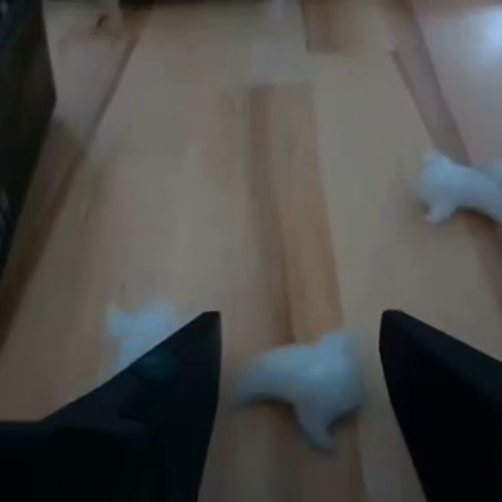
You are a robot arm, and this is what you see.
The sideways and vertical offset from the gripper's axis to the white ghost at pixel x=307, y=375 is 0.2 centimeters to the right and 1.0 centimeters down.
